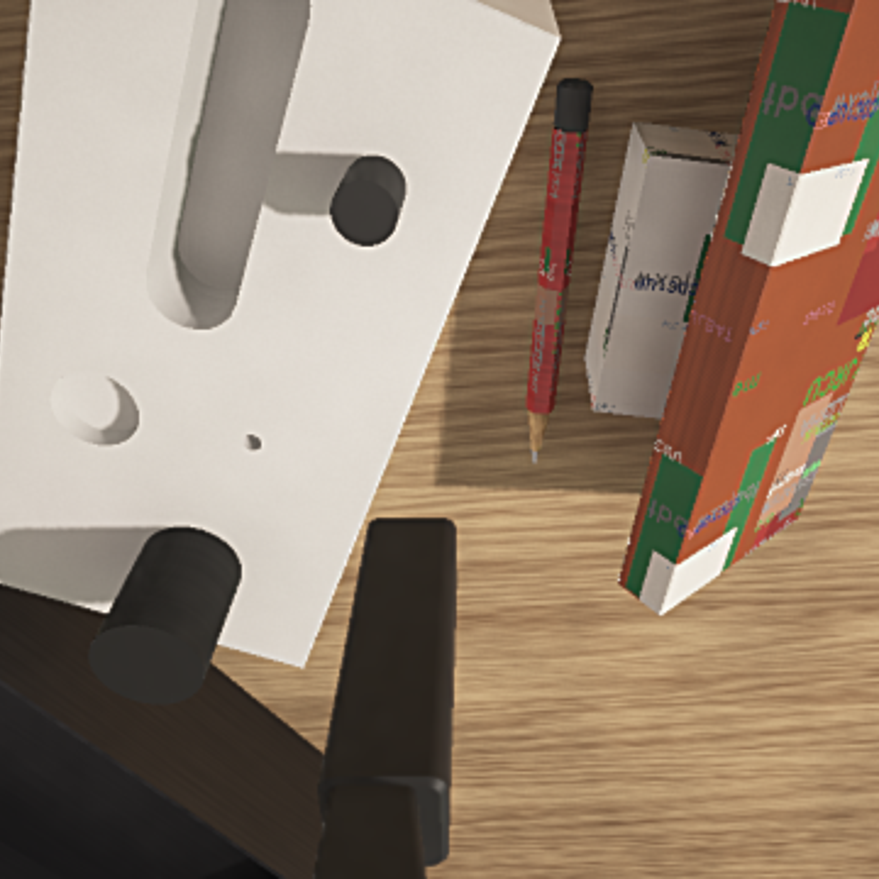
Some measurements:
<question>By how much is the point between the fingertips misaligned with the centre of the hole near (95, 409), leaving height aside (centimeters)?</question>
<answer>7cm</answer>
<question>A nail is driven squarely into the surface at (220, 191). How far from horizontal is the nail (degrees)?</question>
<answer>90°</answer>
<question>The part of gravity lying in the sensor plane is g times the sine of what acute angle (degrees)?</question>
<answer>34°</answer>
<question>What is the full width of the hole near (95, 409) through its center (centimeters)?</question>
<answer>2cm</answer>
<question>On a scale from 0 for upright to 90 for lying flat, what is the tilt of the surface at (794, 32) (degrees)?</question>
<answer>44°</answer>
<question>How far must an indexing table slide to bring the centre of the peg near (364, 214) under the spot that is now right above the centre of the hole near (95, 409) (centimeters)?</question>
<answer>9cm</answer>
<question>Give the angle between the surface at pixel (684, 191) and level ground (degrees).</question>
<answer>0°</answer>
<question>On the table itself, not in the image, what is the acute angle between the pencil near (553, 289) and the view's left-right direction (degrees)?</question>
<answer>88°</answer>
